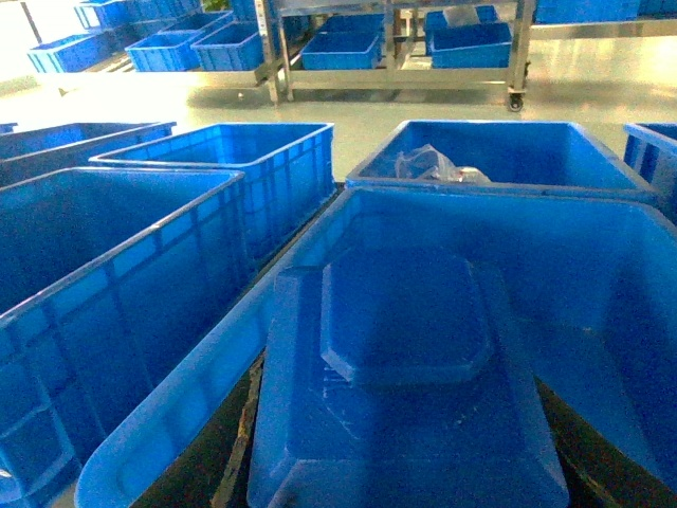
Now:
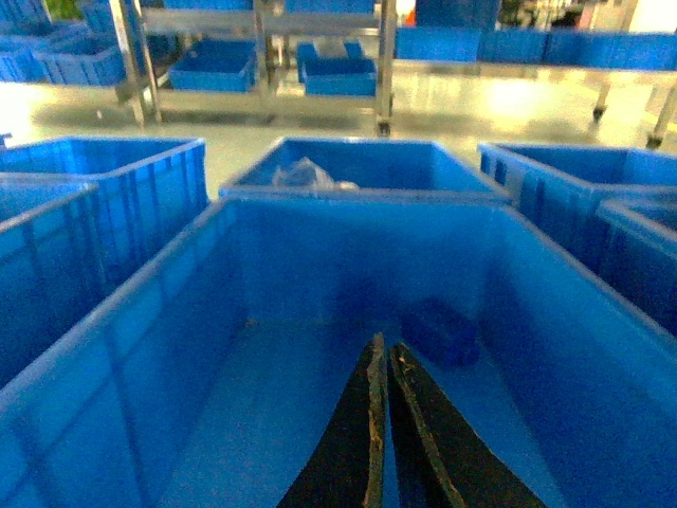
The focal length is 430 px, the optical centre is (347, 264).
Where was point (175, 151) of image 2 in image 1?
[306, 138]
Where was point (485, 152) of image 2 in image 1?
[632, 134]
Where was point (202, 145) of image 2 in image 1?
[330, 129]
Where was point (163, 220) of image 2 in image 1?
[294, 202]
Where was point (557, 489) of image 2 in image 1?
out of view
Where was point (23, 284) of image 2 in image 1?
[189, 259]
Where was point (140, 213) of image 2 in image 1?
[276, 196]
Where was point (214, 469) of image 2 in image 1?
hidden
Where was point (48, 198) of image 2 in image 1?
[208, 186]
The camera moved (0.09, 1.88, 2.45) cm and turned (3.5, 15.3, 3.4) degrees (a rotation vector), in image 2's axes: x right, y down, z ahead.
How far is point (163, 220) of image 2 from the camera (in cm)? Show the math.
Match in image 1: (294, 202)
Lens distortion: small
Corrected for the turn = (294, 202) rotated by (-3.5, -15.3, -3.4) degrees = (168, 232)
Disparity in y = 232 - 220 = 12 px
Pixels from centre = 232 - 264 = -32 px
Depth = (focal length * move down - pixels from centre * move ahead) / disparity = (430 * 1.88 - (-32) * 2.45) / 12 = (808.4 - (-78.4)) / 12 = 886.8 / 12 = 73.9 cm
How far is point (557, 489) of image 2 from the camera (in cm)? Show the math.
Match in image 1: out of view, so can't triangulate
Estimated depth: about 31.7 cm
